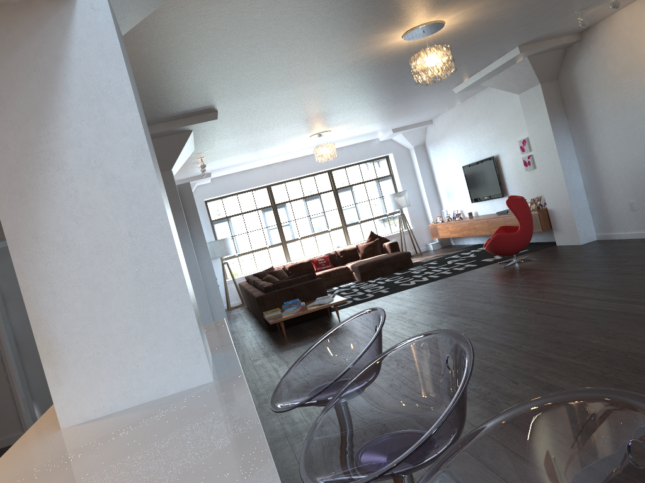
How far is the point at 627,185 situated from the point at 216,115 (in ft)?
18.5

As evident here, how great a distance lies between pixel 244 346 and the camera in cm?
761

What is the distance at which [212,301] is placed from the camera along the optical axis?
8020 mm

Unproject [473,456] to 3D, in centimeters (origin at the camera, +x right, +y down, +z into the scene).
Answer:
(27, 38, 99)

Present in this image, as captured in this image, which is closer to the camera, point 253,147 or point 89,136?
point 89,136

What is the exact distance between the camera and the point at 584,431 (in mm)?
883

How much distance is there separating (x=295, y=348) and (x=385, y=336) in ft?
3.92

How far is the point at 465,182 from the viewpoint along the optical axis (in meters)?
12.2

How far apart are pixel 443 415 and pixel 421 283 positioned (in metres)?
7.86

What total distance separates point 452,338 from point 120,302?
54.4 inches

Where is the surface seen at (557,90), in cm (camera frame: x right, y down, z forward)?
(358, -231, 853)

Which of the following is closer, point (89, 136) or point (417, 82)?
point (89, 136)

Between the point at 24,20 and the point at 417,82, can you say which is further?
the point at 417,82

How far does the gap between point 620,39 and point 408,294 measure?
4.39 metres

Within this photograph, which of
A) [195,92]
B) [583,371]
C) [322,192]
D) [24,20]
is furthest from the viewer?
[322,192]

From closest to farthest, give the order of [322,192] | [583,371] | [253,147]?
[583,371]
[253,147]
[322,192]

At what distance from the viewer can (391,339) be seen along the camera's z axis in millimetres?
5828

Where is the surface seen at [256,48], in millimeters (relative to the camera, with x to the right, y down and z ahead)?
(-576, -1694, 4886)

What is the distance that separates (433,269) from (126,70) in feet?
27.9

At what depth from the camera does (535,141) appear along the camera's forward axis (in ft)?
29.4

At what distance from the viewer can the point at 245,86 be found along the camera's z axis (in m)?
6.00

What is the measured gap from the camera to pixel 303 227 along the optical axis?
13.6 meters

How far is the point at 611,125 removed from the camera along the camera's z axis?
773 cm
